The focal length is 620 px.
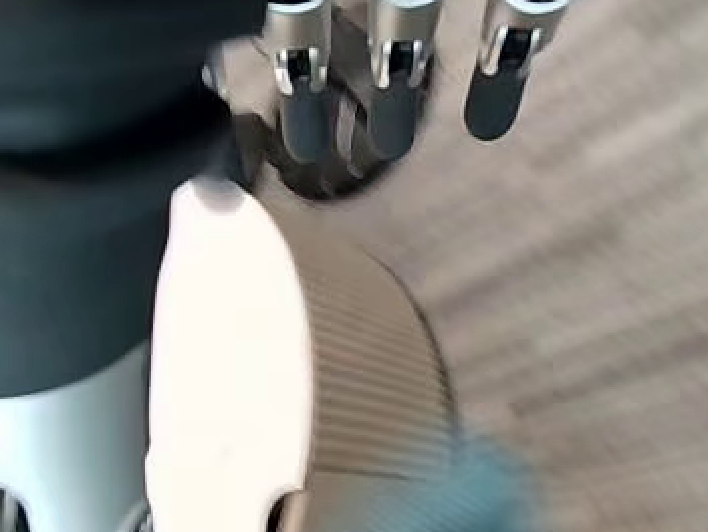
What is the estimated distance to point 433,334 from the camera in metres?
0.77

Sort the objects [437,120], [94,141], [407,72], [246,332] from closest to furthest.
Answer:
[94,141] → [407,72] → [246,332] → [437,120]

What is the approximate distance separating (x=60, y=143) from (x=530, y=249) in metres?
0.72

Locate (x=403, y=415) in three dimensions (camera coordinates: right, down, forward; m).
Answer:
(0.050, 0.156, 0.661)

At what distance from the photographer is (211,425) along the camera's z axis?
1.874 ft

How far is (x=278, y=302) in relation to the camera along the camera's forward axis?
1.864 feet

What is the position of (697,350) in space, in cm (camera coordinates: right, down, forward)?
(31.2, 7.8, 62.6)

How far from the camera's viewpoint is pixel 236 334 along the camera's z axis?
0.59 metres

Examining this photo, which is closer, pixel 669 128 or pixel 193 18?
pixel 193 18

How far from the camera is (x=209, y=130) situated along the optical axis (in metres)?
0.07

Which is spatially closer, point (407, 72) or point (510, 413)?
point (407, 72)

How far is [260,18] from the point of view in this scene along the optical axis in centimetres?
6.8

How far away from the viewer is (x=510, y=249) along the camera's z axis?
751 millimetres

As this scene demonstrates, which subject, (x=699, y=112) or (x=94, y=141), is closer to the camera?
(x=94, y=141)

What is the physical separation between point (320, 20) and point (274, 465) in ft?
1.41

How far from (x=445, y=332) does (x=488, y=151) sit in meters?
0.23

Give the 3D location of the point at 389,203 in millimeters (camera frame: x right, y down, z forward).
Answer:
(47, -85, 872)

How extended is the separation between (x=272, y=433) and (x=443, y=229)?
384mm

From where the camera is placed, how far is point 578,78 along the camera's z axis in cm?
76.9

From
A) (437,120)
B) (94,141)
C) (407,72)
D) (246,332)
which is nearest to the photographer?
(94,141)

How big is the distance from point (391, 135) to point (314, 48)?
64 millimetres

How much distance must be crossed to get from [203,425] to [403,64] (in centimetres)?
47.5

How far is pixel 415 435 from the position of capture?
0.67 meters
